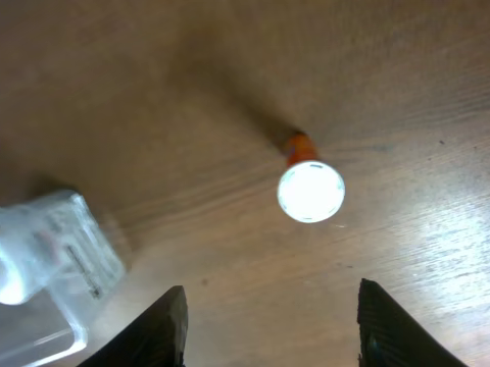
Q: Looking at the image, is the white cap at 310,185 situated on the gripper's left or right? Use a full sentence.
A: To line up with the white cap at 310,185, the gripper must shift right.
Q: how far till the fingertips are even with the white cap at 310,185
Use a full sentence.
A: Moving straight along its axis, the tool tip reaches the level of the white cap at 310,185 after 8.9 cm.
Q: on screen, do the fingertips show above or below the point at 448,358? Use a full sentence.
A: The fingertips appear above the point at 448,358 in the picture.
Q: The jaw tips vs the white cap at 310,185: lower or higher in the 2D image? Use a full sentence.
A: The jaw tips are lower in the 2D image.
